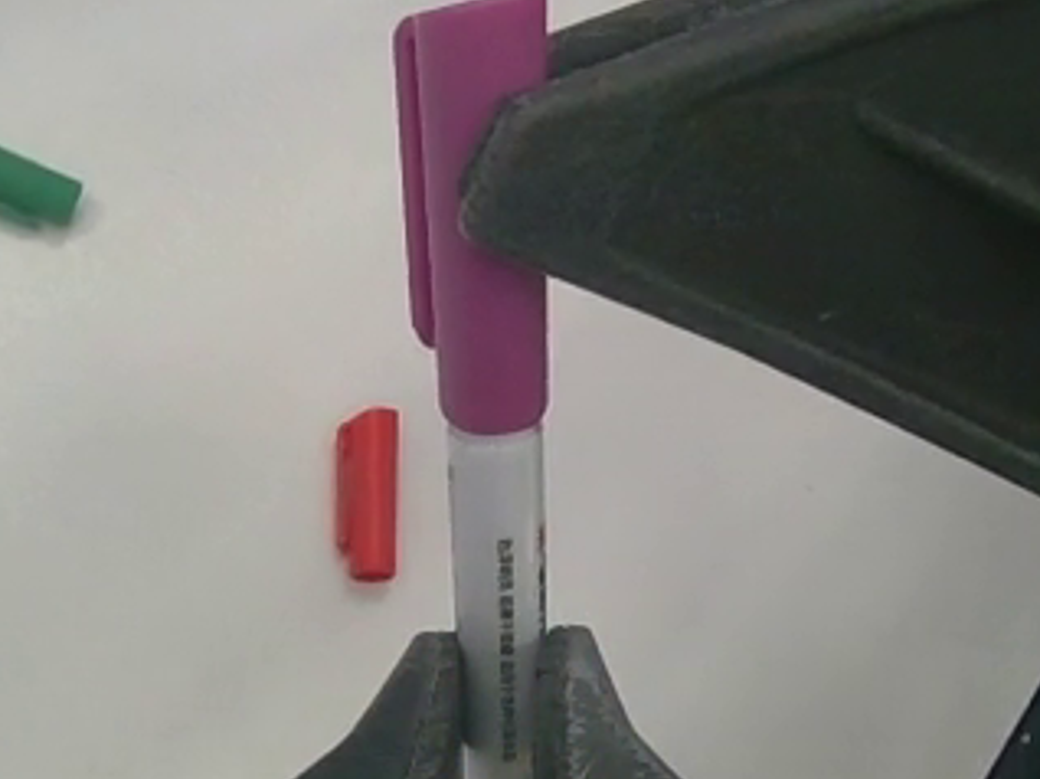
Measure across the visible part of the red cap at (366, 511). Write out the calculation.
Actual size ≈ 4.1 cm
Edges: (366, 410), (366, 580)
Size in pixels = 580 - 410 = 170 px
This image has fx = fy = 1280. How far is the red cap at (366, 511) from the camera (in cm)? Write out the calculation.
Depth = focal length × actual size / size in pixels = 1280 × 4.1 / 170 = 30.9 cm
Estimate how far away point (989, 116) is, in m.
0.114
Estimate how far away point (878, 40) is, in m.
0.110
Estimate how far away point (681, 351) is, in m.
0.381
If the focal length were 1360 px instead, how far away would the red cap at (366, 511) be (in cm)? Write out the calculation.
Depth = focal length × actual size / size in pixels = 1360 × 4.1 / 170 = 32.8 cm
